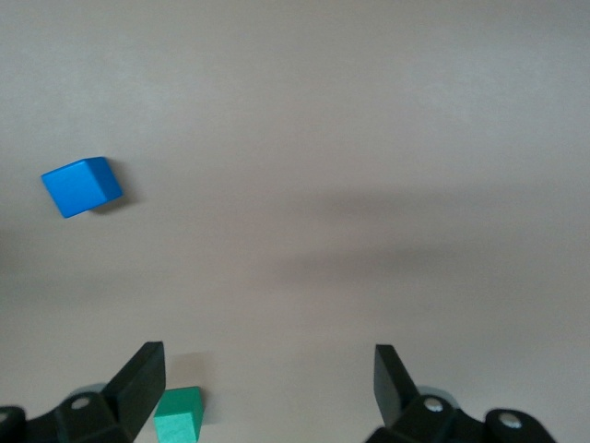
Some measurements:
<question>Before the grasp: does the blue block fit within a 4 cm grip aperture?</question>
<answer>no</answer>
<question>dist the blue block located at (81, 185) to the green cube located at (178, 415)? [centimeters] Round it. Just the number.</question>
<answer>30</answer>
<question>Quick one: depth of the green cube? [centimeters] Round it. Just the number.</question>
<answer>45</answer>
